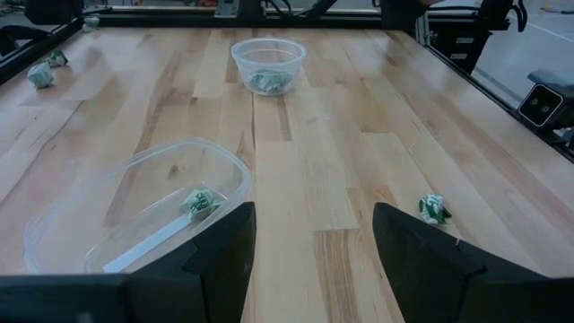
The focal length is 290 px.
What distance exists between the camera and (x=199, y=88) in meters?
0.427

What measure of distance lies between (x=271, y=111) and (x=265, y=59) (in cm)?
14.7

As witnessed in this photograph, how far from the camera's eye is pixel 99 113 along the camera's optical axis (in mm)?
366

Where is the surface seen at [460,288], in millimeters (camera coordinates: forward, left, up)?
(61, -36, -26)

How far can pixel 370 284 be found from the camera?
211 mm

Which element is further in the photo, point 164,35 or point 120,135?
point 164,35

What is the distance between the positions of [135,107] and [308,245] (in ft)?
0.978

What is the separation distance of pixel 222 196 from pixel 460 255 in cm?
22.7

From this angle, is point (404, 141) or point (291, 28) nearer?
point (404, 141)

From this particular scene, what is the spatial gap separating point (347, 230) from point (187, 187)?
0.502 ft

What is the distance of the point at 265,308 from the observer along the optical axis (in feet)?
0.639

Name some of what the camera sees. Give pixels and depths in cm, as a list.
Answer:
- packet (202, 202): 25.0 cm

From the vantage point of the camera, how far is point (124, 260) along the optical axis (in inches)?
8.54

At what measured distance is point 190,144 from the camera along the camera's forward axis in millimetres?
325

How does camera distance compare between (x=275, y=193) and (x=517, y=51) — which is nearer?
(x=275, y=193)

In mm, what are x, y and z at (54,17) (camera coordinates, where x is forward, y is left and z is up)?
(465, 380, 238)

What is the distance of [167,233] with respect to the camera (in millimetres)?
236

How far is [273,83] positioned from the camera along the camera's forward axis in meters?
0.405
